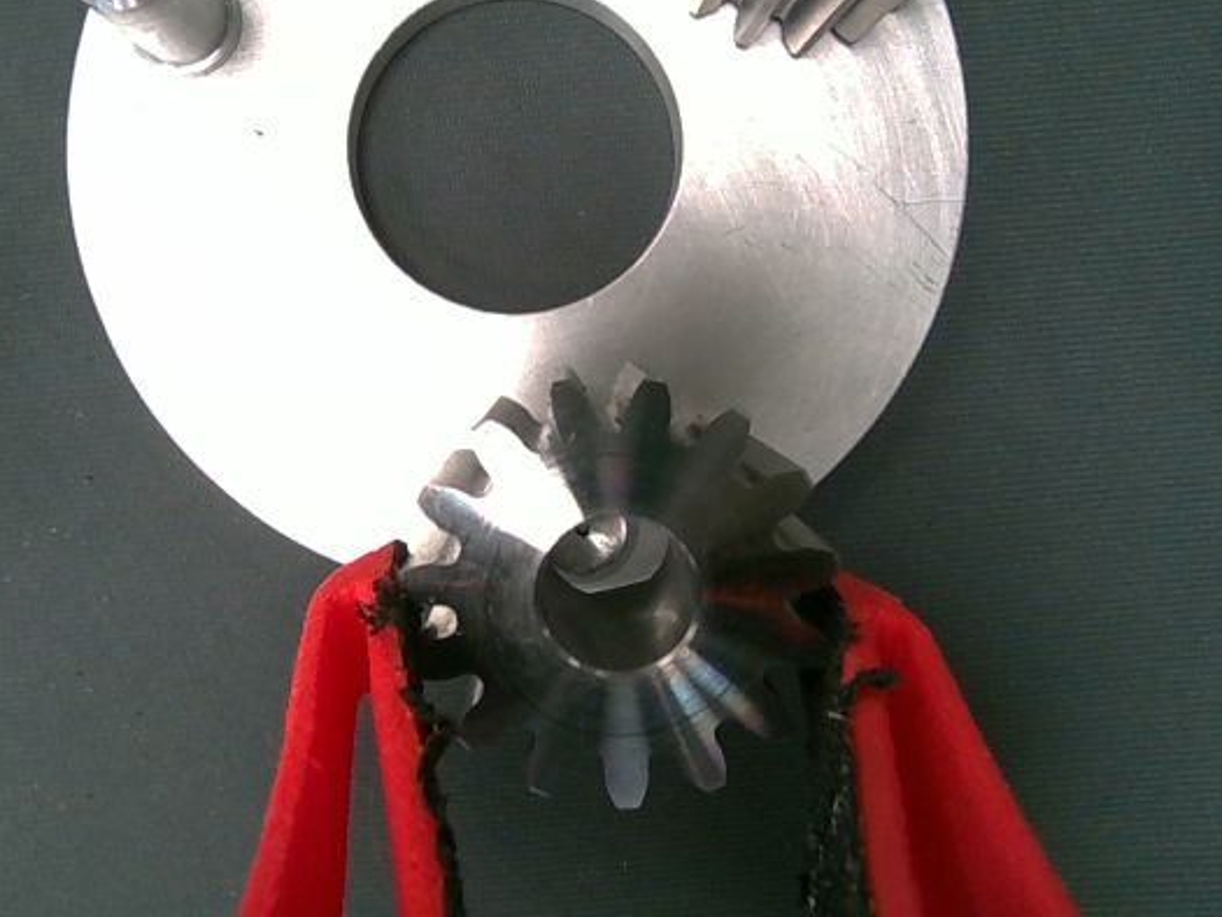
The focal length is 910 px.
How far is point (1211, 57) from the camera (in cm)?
14.4
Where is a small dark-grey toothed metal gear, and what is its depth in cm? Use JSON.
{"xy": [692, 636], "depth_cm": 8.2}
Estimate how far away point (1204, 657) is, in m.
0.146
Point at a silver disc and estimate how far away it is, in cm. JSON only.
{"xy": [313, 380], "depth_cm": 13.9}
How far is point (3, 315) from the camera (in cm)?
14.4
